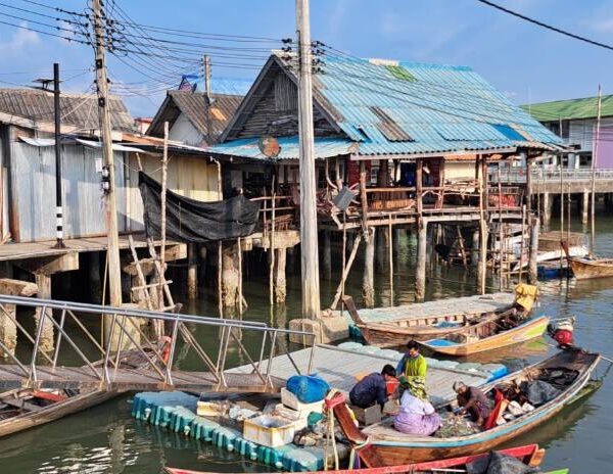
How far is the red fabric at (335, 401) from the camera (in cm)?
890.6
